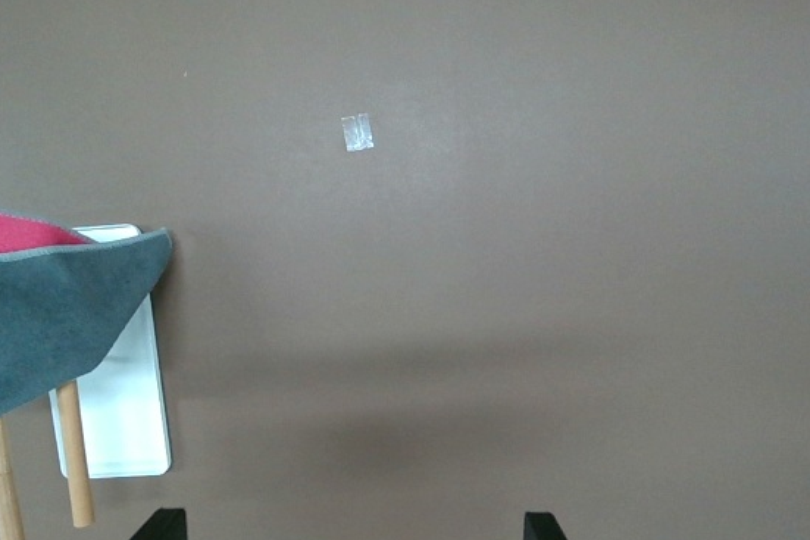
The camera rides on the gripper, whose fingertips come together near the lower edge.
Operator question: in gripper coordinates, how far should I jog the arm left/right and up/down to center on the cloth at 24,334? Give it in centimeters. Move the gripper 24.4 centimeters to the left and 2.3 centimeters up.
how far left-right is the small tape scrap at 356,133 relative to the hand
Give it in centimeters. 2.4 centimeters to the left or so.
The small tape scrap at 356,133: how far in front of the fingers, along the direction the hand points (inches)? 14.2 inches ahead.
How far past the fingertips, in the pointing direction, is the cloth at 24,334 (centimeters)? About 22.6 centimeters, forward only.
